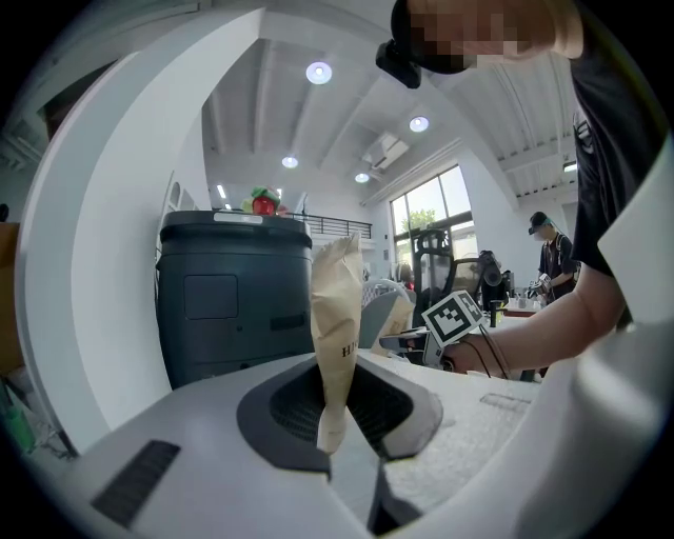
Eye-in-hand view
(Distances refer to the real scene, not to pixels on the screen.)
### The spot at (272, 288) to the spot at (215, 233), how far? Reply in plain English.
The estimated distance from the spot at (215, 233) to the spot at (272, 288) is 23.6 cm.

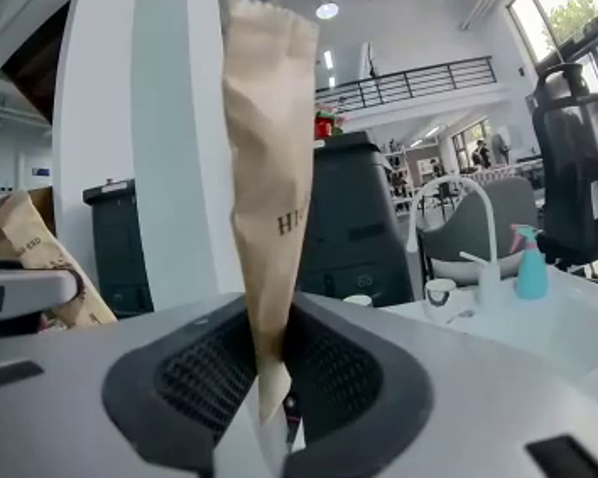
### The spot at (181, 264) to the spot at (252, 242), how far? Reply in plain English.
The estimated distance from the spot at (252, 242) to the spot at (181, 264) is 58.6 cm.

